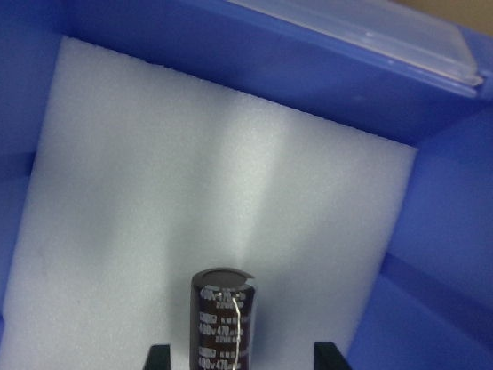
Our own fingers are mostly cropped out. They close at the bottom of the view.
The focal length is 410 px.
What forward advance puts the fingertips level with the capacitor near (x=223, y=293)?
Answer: Estimated 0.035 meters.
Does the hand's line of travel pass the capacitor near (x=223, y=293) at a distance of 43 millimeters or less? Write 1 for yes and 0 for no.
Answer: 1
